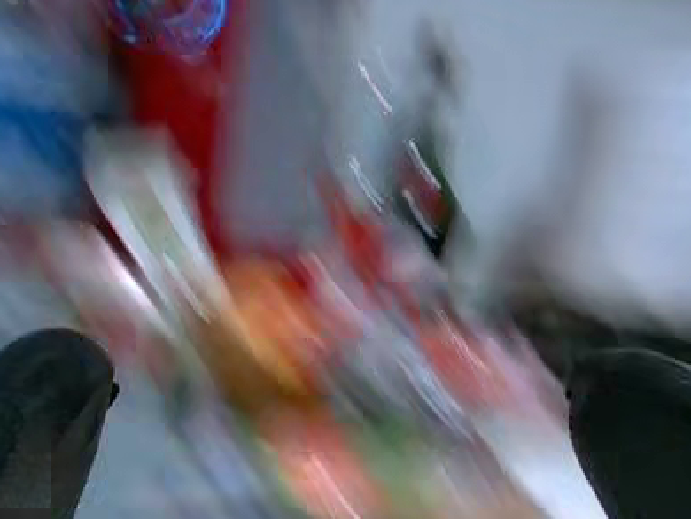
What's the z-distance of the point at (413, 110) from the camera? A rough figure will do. approx. 63 centimetres
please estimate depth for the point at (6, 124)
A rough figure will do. approx. 22 centimetres
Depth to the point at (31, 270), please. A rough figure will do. approx. 23 centimetres
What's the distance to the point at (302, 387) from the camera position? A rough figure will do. approx. 21 centimetres
